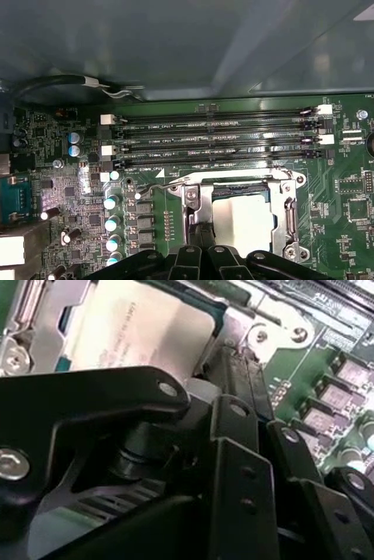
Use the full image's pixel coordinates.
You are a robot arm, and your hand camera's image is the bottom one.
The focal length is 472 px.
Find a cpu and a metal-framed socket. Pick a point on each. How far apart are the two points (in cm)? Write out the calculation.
Cpu: at (136, 334), depth ≈ 15.2 cm
Metal-framed socket: at (47, 281), depth ≈ 14.7 cm
Offset across the image ≈ 3.1 cm
Depth offset = 15.2 − 14.7 = 0.5 cm
Total distance = √(offset across the image² + depth offset²) = √(3.1² + 0.5²) = 3.1 cm
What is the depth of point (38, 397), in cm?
9.0
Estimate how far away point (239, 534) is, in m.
0.077
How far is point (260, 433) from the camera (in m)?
0.129
